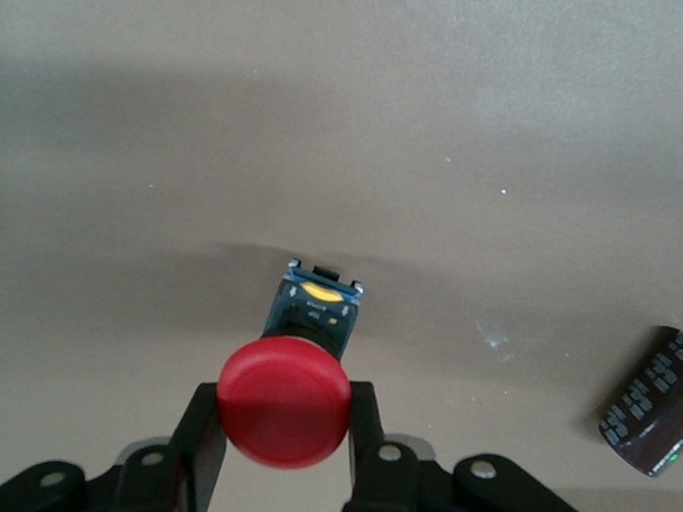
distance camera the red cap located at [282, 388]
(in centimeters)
I'd estimate 14.7 cm.
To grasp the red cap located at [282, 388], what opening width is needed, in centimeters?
3.7 cm, roughly.
